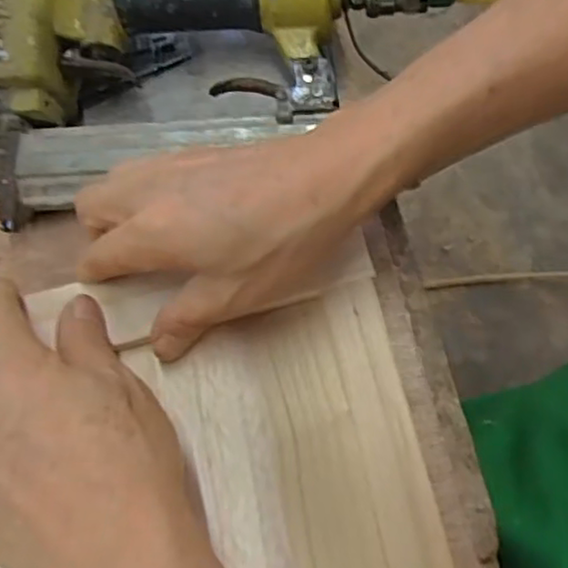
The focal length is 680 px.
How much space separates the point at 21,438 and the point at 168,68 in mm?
228

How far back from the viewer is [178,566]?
227 millimetres

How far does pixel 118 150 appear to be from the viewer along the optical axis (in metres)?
0.347

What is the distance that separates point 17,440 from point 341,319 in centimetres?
13.7

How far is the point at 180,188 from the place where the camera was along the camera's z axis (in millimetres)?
273

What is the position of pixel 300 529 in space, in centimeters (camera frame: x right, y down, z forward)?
(0.9, 10.4, 30.0)

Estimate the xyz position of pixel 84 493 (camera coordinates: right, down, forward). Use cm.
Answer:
(-6.4, 6.8, 24.3)

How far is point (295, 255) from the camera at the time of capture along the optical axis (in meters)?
0.268

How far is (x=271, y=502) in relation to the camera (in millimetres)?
304

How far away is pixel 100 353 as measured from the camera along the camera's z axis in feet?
0.990

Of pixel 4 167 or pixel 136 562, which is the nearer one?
pixel 136 562

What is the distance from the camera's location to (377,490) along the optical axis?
30.0cm

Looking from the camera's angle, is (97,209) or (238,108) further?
(238,108)

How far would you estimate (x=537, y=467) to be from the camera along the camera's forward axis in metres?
0.350

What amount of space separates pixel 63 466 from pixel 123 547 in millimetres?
38

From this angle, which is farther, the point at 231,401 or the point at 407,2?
the point at 407,2

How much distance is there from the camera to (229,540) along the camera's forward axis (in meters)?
0.302

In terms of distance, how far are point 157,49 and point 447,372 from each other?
249 millimetres

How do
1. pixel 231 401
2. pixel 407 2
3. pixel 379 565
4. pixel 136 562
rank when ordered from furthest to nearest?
pixel 407 2 > pixel 231 401 > pixel 379 565 > pixel 136 562

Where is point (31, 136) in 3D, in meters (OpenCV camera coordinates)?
(-0.124, -0.075, 0.358)

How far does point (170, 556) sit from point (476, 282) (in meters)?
0.850

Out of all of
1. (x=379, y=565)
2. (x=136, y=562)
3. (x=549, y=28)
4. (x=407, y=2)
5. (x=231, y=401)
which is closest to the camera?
(x=136, y=562)

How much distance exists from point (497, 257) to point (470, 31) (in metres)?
0.787
